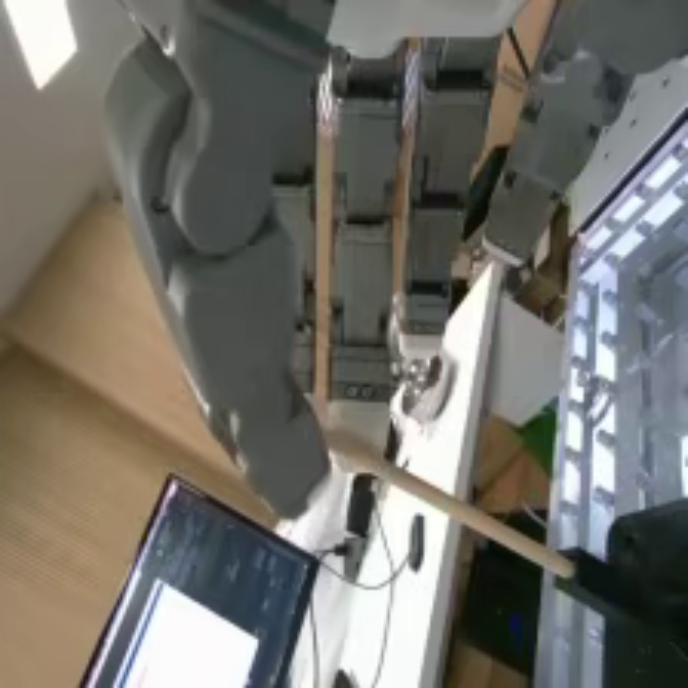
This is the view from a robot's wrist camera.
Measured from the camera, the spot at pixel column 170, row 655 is 29.0 in away.
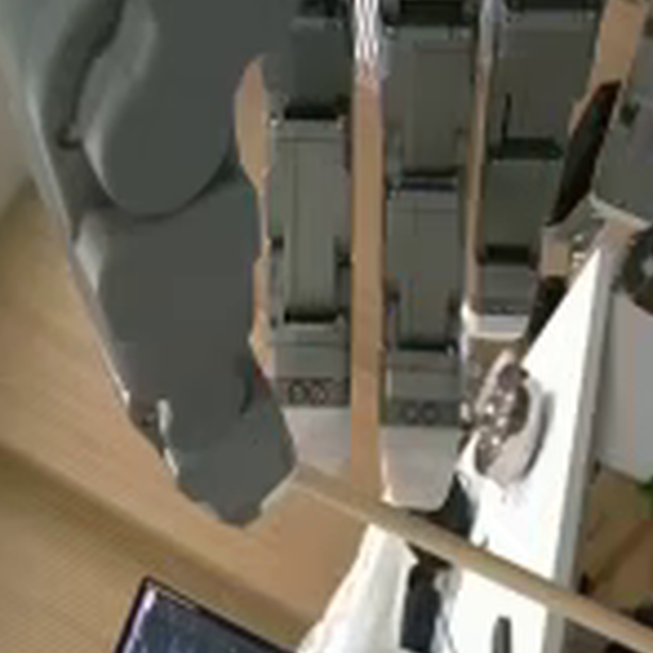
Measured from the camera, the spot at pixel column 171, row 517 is 94.6 in away.
